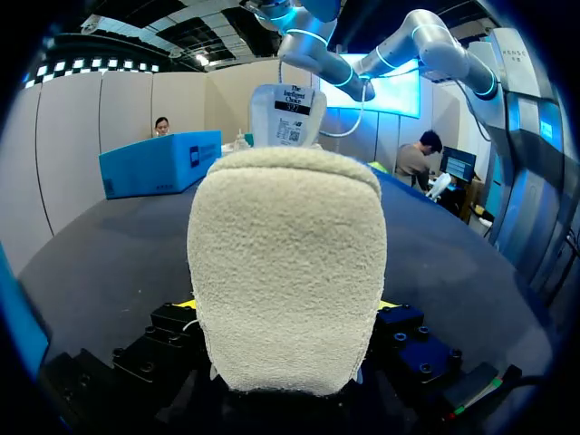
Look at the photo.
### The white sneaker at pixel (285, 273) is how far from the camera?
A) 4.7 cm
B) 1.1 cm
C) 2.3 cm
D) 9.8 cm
A

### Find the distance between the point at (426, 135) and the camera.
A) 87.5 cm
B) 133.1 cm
B

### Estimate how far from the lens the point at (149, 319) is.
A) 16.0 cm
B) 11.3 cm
B

